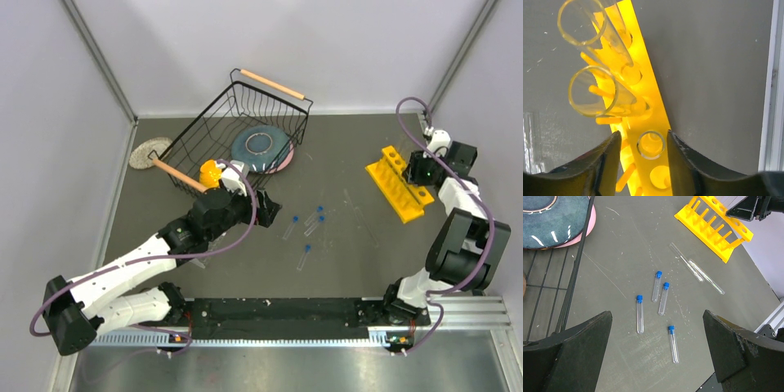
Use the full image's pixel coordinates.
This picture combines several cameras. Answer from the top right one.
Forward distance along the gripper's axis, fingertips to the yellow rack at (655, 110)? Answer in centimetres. 2.0
